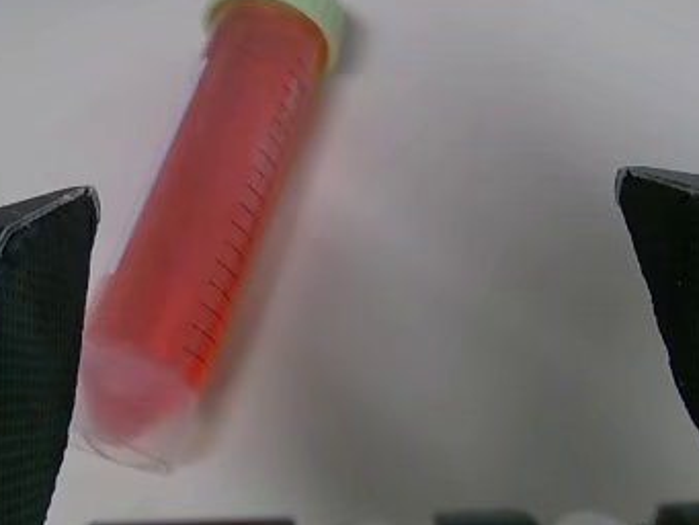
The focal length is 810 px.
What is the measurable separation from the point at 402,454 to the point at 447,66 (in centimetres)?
10.2

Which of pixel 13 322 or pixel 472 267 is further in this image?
pixel 472 267

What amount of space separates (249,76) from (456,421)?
0.281 feet

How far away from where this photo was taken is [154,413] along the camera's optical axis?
151 mm

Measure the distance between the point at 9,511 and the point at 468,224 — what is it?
0.14 metres

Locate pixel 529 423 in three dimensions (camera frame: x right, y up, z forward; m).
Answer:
(0.036, -0.032, 0.170)

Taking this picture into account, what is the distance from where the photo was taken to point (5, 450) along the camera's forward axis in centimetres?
7.1

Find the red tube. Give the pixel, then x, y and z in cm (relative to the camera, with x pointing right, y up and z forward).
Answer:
(228,226), at (-2.4, 0.7, 16.3)

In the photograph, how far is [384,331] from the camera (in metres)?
0.18

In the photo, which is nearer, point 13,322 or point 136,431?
point 13,322

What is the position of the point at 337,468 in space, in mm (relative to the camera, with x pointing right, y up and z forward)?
(-3, -41, 166)

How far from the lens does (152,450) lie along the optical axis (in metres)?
0.16

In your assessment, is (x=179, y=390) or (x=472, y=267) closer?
(x=179, y=390)

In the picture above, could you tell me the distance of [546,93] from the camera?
21.0cm

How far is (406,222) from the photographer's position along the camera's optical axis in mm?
192

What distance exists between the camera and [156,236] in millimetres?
159

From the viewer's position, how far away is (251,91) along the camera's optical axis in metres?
0.17

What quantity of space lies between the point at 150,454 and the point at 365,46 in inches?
4.67
